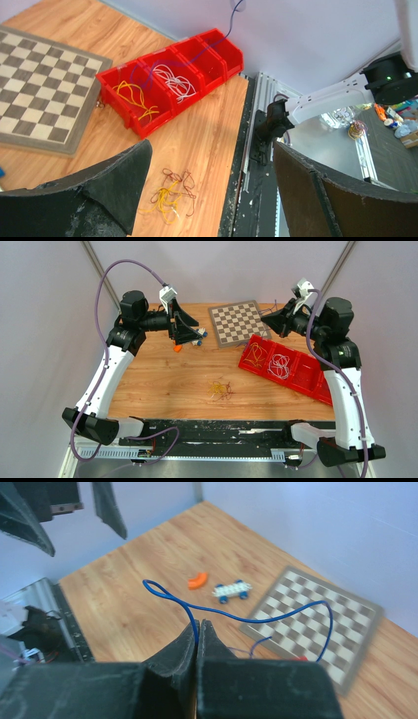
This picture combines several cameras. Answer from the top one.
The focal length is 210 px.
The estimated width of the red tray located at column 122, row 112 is 7.1 inches.
